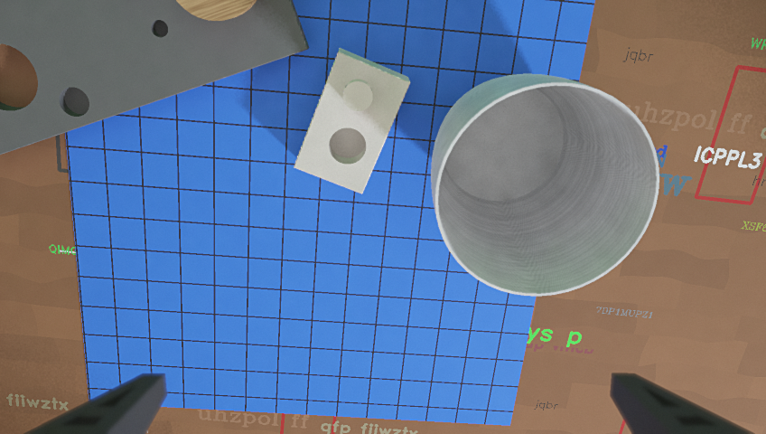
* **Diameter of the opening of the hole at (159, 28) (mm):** 9 millimeters
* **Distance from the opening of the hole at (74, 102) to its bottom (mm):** 7 millimeters
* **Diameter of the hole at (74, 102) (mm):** 16 millimeters
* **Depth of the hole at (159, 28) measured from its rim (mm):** 7 millimeters
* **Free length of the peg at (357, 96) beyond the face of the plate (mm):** 8 millimeters
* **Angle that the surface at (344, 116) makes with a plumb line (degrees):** 90 degrees
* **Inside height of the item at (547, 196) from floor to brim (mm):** 93 millimeters
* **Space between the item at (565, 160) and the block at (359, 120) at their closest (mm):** 24 millimeters
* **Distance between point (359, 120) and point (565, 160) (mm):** 120 millimeters
